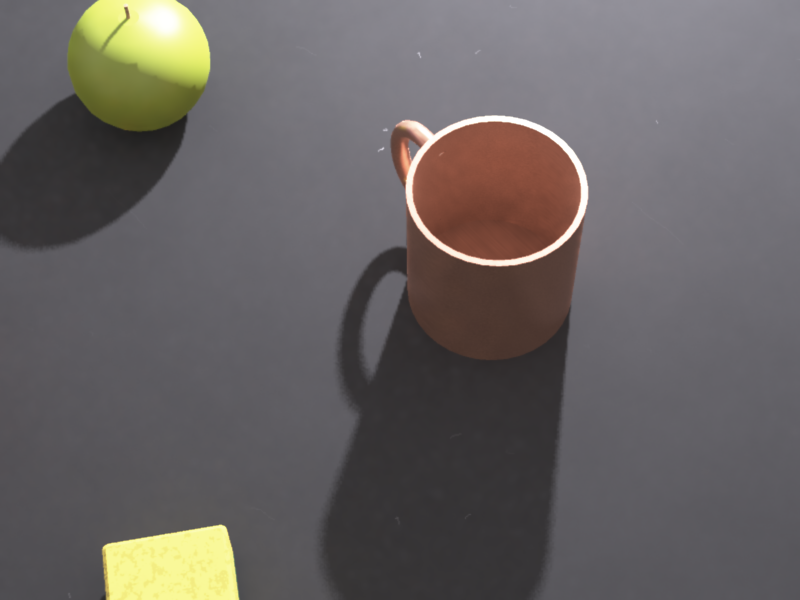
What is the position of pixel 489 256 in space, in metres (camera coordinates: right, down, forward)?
(0.050, -0.024, 0.868)

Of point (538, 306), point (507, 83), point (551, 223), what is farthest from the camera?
point (507, 83)

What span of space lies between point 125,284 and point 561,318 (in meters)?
0.241

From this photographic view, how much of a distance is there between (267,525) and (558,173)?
9.26 inches

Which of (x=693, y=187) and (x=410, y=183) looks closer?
(x=410, y=183)

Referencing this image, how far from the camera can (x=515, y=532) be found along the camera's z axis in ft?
2.589

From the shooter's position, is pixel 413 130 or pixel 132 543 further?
pixel 413 130

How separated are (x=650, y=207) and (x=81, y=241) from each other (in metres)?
0.323

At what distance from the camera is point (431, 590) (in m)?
0.774

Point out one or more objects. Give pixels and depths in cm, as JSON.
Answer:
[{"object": "mug", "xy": [490, 215], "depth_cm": 87.7}]

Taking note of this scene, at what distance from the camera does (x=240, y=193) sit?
0.897 metres

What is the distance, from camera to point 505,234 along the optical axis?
34.47 inches

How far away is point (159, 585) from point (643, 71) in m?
0.426

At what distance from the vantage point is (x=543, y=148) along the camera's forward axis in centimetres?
80.8

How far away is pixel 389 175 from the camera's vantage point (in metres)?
0.902

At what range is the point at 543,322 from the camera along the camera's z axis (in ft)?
2.696

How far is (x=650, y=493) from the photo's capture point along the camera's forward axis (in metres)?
0.799

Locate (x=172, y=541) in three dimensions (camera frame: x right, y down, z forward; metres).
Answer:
(-0.109, 0.116, 0.751)
